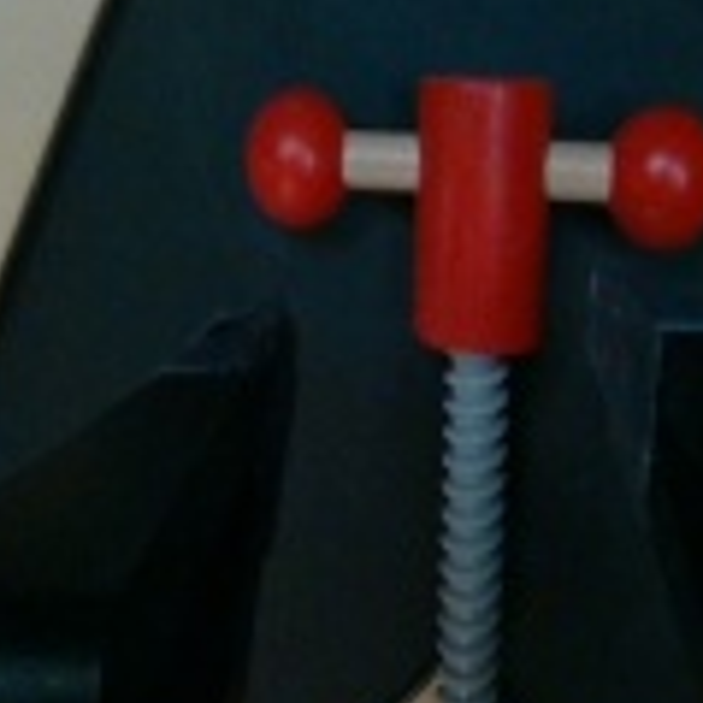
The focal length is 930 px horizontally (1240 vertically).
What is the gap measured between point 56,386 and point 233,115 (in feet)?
0.188

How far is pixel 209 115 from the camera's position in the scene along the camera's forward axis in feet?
0.601

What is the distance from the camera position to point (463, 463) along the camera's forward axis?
0.562 feet

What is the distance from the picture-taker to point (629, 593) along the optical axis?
0.617 feet

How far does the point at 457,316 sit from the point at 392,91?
0.037 metres

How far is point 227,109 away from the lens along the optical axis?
0.598ft

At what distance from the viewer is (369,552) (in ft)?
0.636

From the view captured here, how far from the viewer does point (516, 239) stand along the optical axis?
161mm

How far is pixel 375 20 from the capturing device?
6.89 inches

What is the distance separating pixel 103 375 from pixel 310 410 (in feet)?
0.142

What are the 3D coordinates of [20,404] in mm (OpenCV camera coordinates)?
(-69, 8, 199)

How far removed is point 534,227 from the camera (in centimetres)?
16.3

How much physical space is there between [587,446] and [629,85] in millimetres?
54

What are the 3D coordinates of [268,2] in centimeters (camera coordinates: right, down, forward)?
(-1.6, -5.1, 17.7)

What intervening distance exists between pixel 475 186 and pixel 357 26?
0.037 meters

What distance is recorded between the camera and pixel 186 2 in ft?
0.590

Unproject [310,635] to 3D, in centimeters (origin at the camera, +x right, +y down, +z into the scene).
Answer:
(-0.8, 4.3, 19.9)

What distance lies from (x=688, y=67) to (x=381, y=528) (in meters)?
0.091
